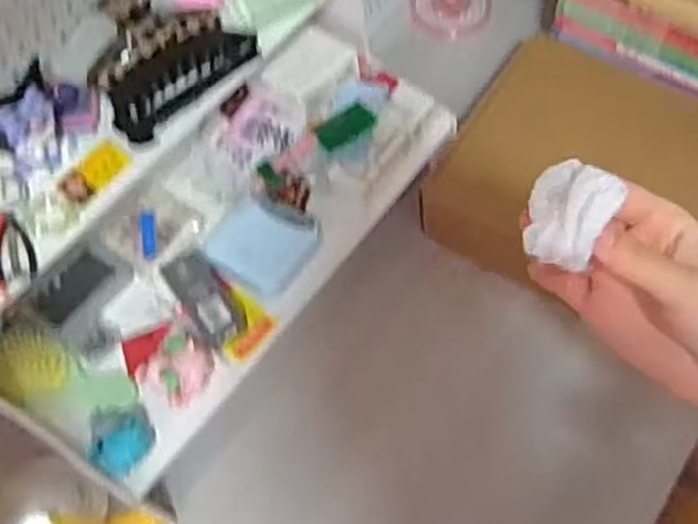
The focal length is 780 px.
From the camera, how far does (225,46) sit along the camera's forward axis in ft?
2.176

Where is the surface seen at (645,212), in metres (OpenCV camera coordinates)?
(0.141, -0.024, 0.352)

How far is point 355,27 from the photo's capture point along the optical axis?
0.787 m

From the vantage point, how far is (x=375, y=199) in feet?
2.435

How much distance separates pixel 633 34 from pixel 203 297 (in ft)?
1.720

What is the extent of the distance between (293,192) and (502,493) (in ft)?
1.197

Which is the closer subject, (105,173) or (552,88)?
(105,173)

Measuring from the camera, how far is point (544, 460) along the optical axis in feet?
2.536

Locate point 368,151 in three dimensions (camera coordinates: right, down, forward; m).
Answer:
(0.021, -0.104, 0.733)

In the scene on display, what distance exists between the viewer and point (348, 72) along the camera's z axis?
756 millimetres

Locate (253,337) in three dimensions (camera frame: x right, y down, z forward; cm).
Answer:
(-8.1, 6.7, 71.1)

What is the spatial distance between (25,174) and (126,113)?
0.087 metres

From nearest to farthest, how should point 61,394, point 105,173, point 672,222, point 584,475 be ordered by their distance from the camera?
point 672,222
point 105,173
point 61,394
point 584,475

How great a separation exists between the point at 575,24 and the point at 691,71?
13.9 cm

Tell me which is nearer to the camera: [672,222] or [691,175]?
[672,222]

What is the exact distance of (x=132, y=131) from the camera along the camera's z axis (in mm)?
636

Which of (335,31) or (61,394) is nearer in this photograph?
(61,394)

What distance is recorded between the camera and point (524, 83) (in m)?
0.827

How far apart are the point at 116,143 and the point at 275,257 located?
16.1 cm

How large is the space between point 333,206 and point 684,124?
37.5cm

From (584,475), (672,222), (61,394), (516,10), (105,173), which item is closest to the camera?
(672,222)

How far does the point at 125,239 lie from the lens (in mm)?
750

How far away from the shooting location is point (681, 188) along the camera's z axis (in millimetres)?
784
